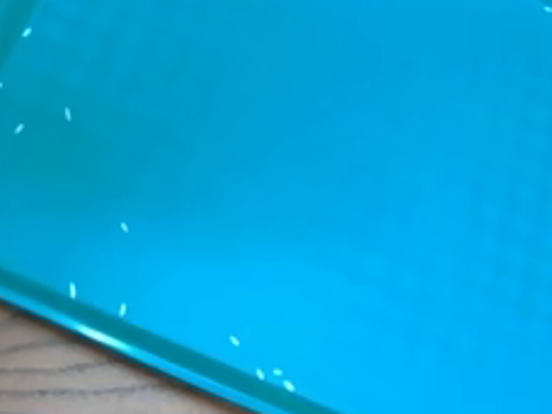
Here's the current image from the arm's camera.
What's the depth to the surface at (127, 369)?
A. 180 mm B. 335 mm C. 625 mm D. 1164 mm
B.
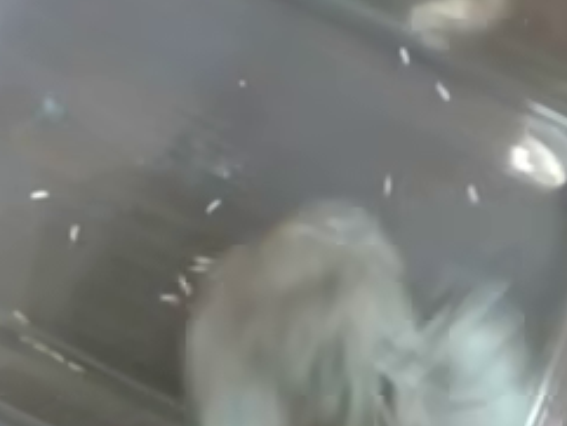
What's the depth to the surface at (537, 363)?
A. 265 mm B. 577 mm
A.
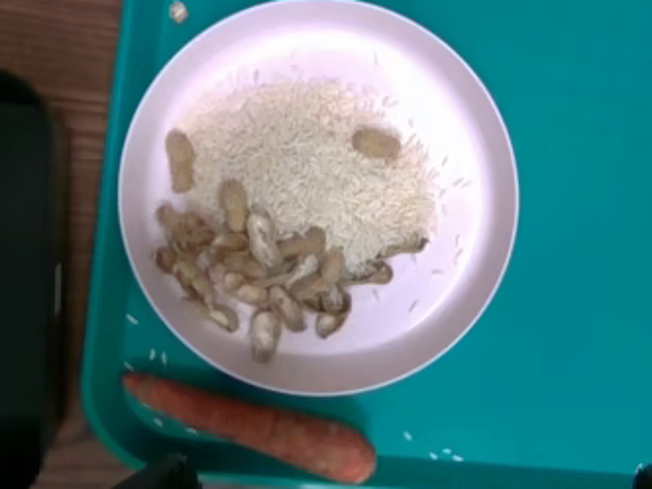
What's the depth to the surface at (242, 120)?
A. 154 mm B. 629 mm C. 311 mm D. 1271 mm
C.
